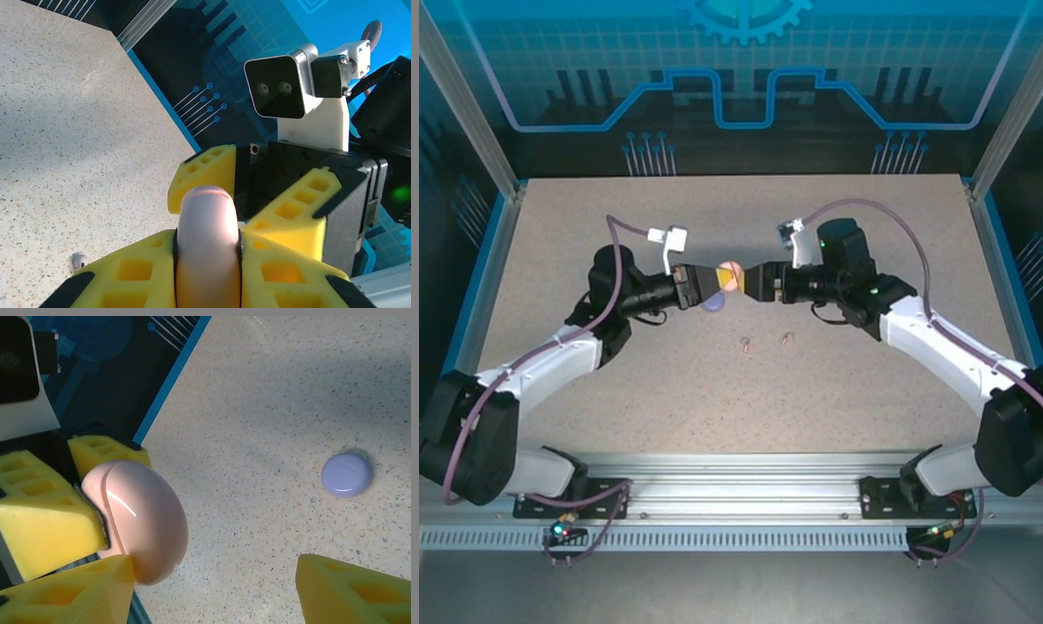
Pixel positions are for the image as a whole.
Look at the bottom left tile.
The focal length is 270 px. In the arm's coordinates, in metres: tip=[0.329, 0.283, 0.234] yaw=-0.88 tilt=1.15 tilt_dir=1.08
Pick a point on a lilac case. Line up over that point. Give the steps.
Lilac case: at (347, 474)
Going straight down, the gripper lands at: (376, 602)
Offset right in the image ≈ 0.011 m, ignoring height (the point only appears left of the landing spot because of the viewpoint)
Offset up in the image ≈ 0.118 m
Image right, in the arm's axes = (cos(yaw), sin(yaw)) = (cos(-0.88), sin(-0.88)) = (0.637, -0.771)
Image up, in the arm's axes = (-sin(yaw), cos(yaw)) = (0.771, 0.637)
Move = offset right × image right + offset up × image up = 0.011 × (0.637, -0.771) + 0.118 × (0.771, 0.637) = (0.098, 0.067) m
New position = tip + move = (0.329, 0.283) + (0.098, 0.067) = (0.427, 0.350) m
Length of the move = √(0.098² + 0.067²) = 0.119 m
Already lined up (within 0.02 m)? 0.119 ≥ 0.02, so no
